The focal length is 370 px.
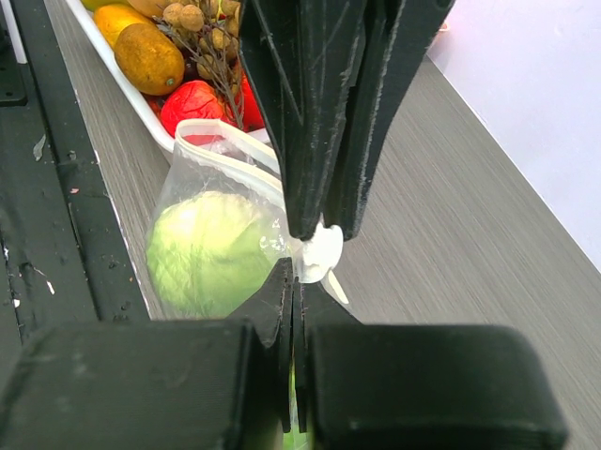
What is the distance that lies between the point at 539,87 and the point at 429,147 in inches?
8.87

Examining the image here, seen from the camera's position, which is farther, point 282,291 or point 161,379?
point 282,291

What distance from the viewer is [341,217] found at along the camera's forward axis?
0.12 m

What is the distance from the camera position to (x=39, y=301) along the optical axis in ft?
1.08

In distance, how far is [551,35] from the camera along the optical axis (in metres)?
0.61

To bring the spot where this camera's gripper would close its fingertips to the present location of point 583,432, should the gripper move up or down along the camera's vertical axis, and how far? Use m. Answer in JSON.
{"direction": "down", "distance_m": 0.247}

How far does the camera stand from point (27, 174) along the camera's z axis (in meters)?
0.38

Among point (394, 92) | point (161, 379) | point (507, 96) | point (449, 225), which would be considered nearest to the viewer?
point (161, 379)

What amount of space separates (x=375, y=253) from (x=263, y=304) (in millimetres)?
410

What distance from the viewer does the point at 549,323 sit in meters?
0.54

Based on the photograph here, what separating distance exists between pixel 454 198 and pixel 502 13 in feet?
1.21

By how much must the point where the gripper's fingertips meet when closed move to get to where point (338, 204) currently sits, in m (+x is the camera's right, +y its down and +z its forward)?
(0.015, -0.024, -0.030)

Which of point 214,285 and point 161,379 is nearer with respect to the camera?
point 161,379

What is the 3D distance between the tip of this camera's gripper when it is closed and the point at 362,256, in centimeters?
34.1

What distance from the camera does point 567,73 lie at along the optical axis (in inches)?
23.91

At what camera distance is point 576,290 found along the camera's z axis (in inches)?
23.49

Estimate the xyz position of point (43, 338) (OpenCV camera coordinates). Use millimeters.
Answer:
(-24, 11, 34)

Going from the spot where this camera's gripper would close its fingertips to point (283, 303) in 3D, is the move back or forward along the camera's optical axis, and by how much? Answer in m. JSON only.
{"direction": "back", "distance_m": 0.054}

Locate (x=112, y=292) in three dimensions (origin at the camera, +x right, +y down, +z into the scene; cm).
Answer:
(-19.1, 6.9, 36.8)

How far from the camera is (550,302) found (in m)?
0.56

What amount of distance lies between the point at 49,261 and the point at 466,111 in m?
0.76

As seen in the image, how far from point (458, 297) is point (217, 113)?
393 mm

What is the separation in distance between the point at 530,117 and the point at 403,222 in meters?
0.36

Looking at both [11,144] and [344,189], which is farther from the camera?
[11,144]

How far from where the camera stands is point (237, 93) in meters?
0.37

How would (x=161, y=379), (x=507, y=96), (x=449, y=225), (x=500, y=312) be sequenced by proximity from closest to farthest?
(x=161, y=379), (x=500, y=312), (x=449, y=225), (x=507, y=96)

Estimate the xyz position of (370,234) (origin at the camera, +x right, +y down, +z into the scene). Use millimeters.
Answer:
(94, 14, 503)
